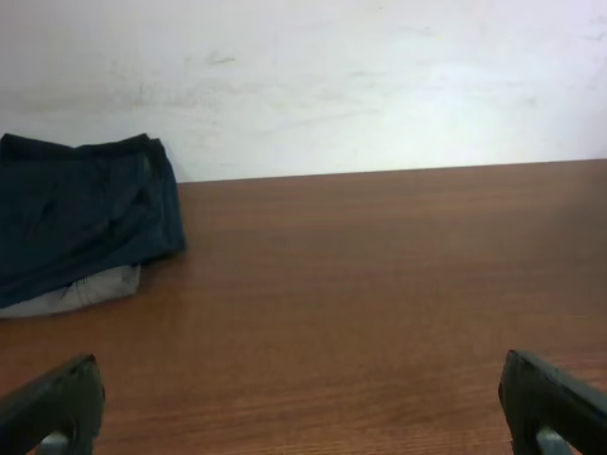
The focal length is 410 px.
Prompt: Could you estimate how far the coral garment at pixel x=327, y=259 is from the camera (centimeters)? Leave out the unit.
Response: Can't see any coral garment.

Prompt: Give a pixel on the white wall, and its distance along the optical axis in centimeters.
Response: x=406, y=76, 57.4cm

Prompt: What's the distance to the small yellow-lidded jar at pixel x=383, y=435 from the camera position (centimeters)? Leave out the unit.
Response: Not found.

